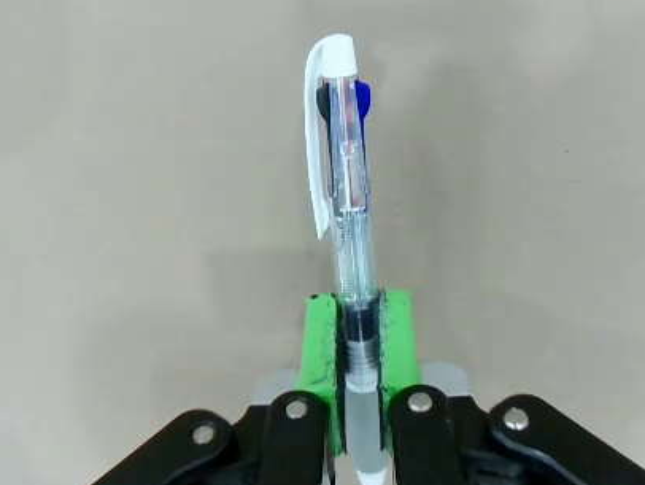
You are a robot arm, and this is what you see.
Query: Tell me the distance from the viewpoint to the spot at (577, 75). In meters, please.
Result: 0.134 meters
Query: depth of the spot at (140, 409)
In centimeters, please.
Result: 21.3 centimeters
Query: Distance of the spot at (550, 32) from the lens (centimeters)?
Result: 13.1 centimeters
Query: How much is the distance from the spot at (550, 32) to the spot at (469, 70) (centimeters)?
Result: 2.3 centimeters
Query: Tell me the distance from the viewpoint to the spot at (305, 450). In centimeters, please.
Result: 9.3 centimeters
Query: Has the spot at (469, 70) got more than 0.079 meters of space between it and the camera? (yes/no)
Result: yes
